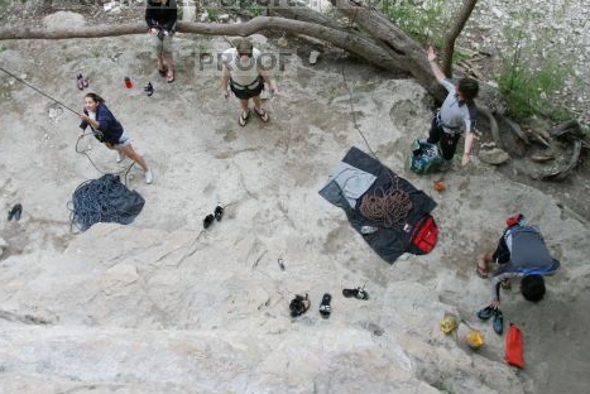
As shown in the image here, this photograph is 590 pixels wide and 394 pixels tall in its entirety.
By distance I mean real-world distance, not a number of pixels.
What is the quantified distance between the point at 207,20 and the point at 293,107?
6.95 feet

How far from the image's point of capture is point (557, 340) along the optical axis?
14.8ft

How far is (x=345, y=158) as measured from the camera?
571 centimetres

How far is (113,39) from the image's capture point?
6.85 m

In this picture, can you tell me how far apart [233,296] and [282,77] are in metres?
3.37

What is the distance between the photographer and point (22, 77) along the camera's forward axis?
6495mm

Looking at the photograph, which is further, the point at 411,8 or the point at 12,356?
the point at 411,8

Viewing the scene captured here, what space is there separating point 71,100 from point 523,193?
5.31m

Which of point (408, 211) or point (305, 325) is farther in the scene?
point (408, 211)

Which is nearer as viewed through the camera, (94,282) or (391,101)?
(94,282)

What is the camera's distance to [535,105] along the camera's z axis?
637 cm

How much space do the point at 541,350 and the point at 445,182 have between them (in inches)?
72.1

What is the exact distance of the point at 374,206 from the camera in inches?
207

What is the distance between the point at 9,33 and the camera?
20.2 ft

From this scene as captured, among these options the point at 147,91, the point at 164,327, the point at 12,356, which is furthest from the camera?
the point at 147,91

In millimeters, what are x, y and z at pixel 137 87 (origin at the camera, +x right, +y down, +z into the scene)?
(-2022, -1400, 6388)

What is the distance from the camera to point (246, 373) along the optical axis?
2.93 meters

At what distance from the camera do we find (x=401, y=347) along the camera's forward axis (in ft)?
12.4

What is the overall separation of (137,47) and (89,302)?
404cm

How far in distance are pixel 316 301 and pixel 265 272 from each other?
52cm

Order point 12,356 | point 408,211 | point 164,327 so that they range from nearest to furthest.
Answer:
point 12,356 → point 164,327 → point 408,211

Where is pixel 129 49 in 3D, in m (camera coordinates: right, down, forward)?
(-2.24, -1.99, 6.71)

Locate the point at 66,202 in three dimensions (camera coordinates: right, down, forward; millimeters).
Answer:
(-2464, 63, 5361)
